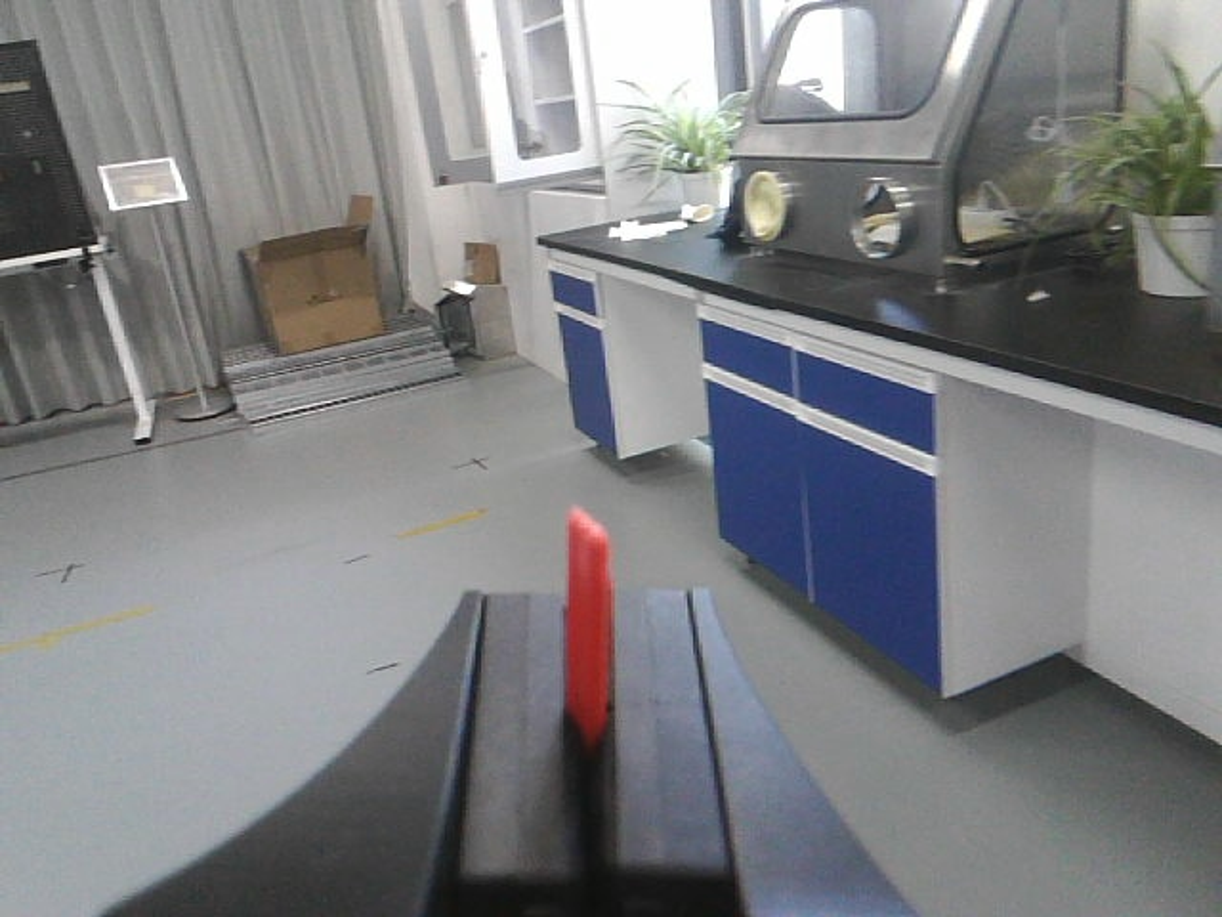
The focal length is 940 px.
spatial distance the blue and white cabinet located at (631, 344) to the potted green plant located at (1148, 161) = 162.8 cm
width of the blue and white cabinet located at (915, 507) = 84.0 cm
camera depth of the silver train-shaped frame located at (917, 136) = 161.3 cm
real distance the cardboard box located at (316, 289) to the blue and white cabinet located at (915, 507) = 329.4 cm
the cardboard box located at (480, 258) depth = 453.8 cm
